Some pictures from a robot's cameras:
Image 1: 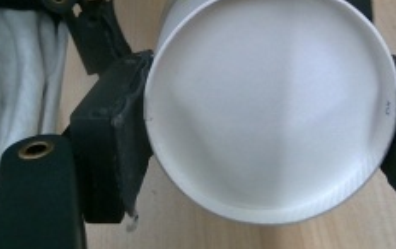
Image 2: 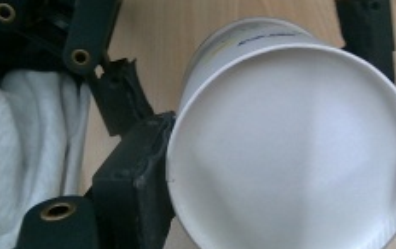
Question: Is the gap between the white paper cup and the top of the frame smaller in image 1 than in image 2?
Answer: Yes.

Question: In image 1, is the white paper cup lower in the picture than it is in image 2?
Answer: No.

